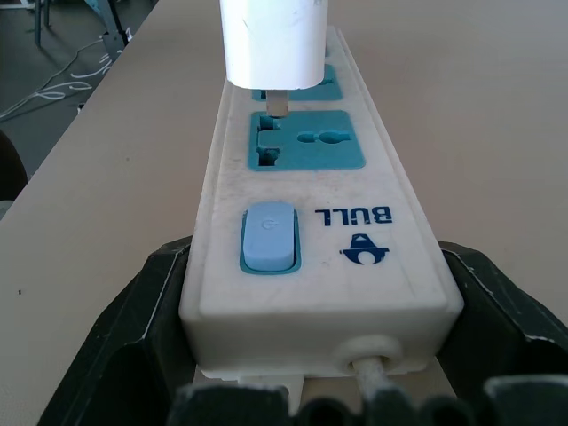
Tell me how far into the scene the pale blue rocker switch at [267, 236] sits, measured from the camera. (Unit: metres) Around 0.074m.
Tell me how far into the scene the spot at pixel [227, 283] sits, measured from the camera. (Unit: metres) Around 0.069m.
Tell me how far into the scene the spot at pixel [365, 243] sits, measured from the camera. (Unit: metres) Around 0.076m.
